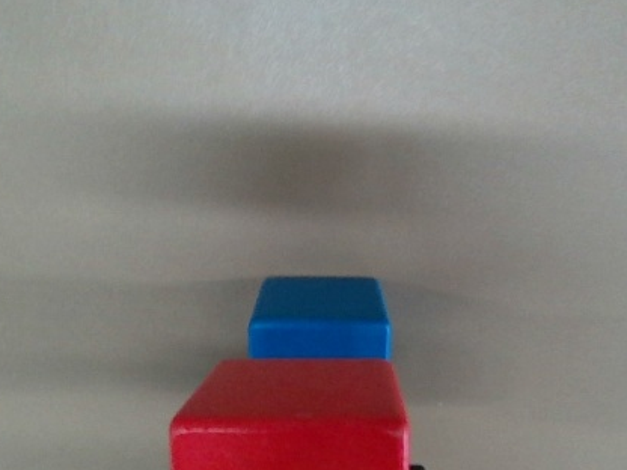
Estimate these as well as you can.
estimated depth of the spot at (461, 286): 25 cm
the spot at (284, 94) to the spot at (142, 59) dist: 5 cm
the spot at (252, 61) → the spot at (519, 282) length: 14 cm
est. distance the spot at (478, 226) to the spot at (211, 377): 13 cm
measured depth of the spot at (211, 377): 15 cm
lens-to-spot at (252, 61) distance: 23 cm
